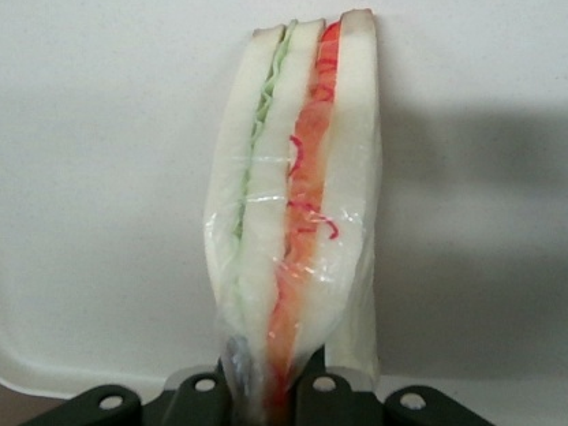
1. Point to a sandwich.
(296, 193)
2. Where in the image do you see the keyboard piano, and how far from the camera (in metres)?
Not visible
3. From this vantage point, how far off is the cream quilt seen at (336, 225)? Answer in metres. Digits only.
Not in this picture
